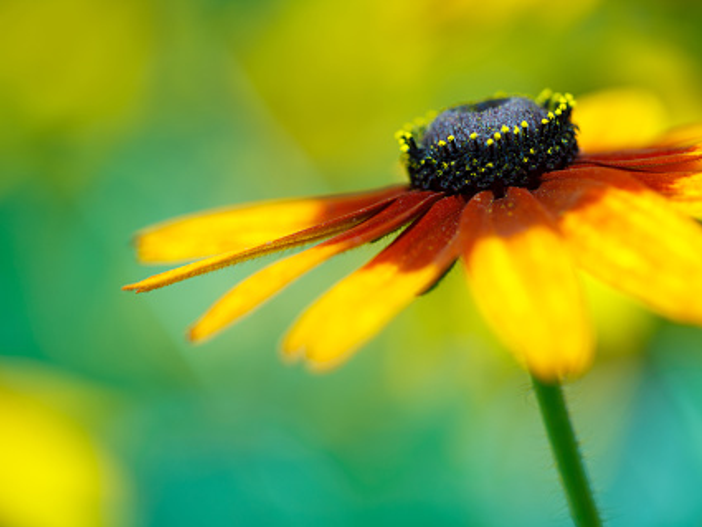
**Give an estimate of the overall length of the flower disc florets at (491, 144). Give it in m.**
0.018 meters

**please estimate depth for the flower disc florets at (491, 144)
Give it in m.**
0.146 meters

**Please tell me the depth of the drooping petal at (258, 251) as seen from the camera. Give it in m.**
0.133 meters

